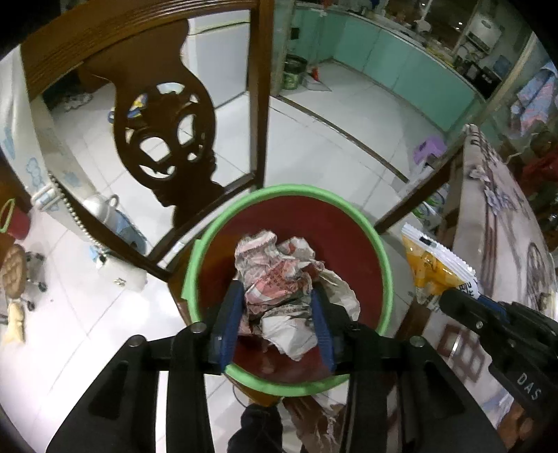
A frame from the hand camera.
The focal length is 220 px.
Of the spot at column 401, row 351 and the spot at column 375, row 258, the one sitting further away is the spot at column 375, row 258.
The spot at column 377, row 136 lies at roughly 144.3 cm from the camera.
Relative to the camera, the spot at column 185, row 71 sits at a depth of 21.4 cm.
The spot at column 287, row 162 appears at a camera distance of 117.5 cm.
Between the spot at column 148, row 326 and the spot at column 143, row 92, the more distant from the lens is the spot at column 148, row 326.
